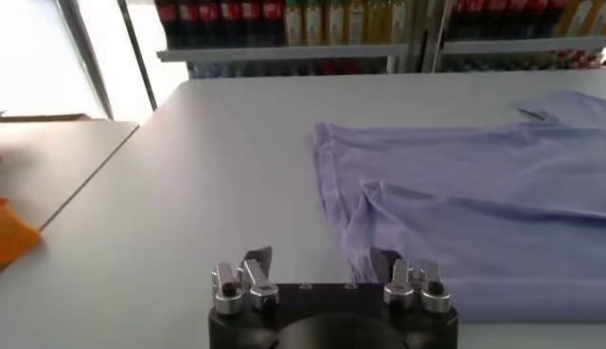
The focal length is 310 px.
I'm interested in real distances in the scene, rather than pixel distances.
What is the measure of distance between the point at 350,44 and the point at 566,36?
0.765m

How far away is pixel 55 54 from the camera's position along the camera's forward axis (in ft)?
5.734

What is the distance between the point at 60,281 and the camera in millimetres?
257

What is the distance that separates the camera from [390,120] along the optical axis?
478mm

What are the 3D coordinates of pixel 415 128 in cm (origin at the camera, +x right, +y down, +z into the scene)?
(15.8, -7.2, 44.0)

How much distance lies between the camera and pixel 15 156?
1.326ft

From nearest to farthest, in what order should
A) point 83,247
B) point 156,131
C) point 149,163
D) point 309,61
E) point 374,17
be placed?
point 83,247, point 149,163, point 156,131, point 374,17, point 309,61

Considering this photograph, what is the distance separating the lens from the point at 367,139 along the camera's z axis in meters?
0.418

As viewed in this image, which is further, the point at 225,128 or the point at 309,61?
the point at 309,61

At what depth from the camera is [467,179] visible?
0.350 metres

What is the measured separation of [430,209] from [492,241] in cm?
5.9

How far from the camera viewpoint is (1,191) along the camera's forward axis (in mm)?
345

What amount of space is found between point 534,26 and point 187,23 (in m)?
1.216

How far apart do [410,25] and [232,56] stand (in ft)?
2.063

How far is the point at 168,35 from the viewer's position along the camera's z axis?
43.15 inches

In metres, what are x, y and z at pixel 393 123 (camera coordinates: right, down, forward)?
(0.137, -0.084, 0.473)

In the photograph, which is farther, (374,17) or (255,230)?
(374,17)

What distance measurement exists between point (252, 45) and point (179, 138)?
78.6 cm

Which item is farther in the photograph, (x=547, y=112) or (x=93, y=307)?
(x=547, y=112)

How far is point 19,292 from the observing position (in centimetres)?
24.9

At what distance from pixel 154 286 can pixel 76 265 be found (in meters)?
0.081

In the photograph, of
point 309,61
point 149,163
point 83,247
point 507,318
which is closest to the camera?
point 507,318

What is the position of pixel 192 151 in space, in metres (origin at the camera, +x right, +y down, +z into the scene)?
(-0.150, -0.038, 0.422)
